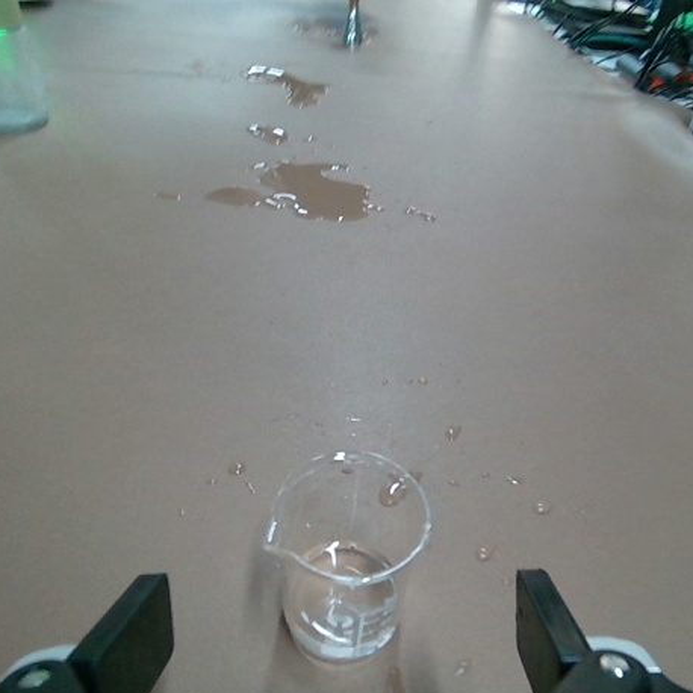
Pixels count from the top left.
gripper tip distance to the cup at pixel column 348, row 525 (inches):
3.5
